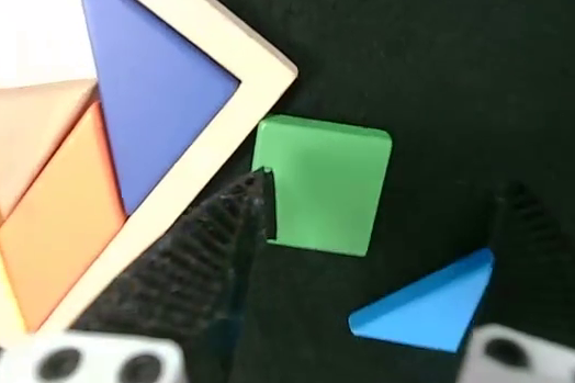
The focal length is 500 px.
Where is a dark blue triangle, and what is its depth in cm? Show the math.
Position in the image: (151, 94)
Endpoints: (98, 87), (218, 63)
Size in pixels = √((218 − 98)² + (87 − 63)²) = 122 px
Actual size ≈ 3.1 cm
Distance = focal length × actual size ÷ size in pixels = 500 × 3.1 ÷ 122 = 12.7 cm
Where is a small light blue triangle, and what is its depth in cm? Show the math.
Position in the image: (424, 304)
Endpoints: (416, 281), (452, 353)
Size in pixels = √((452 − 416)² + (353 − 281)²) = 80 px
Actual size ≈ 2.6 cm
Distance = focal length × actual size ÷ size in pixels = 500 × 2.6 ÷ 80 = 16.2 cm
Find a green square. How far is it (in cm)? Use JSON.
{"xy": [320, 182], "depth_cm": 13.3}
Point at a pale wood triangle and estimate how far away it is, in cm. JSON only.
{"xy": [25, 133], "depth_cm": 13.2}
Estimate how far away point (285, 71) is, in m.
0.126
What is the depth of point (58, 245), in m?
0.143
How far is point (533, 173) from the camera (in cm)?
14.6
